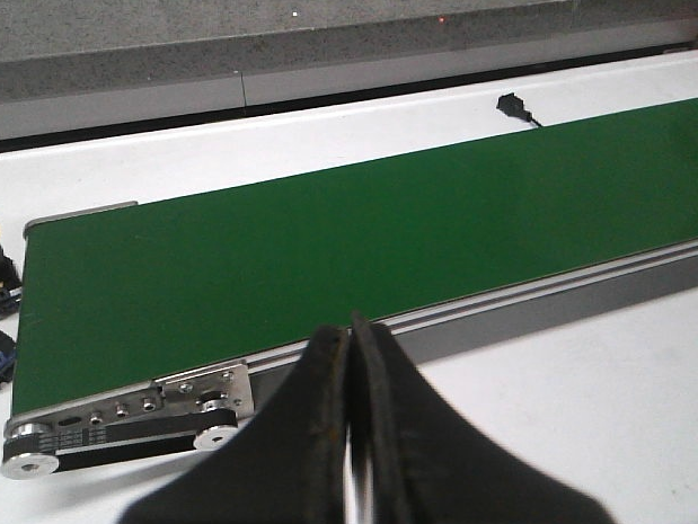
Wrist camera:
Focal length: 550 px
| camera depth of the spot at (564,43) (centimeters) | 65.1 |
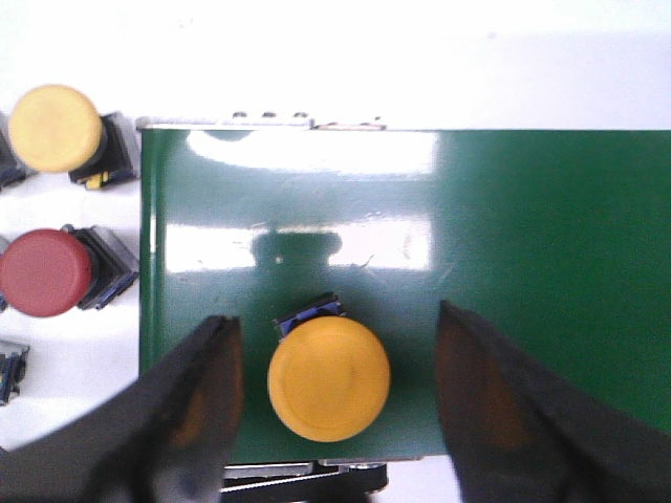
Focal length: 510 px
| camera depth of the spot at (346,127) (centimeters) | 23.5 |
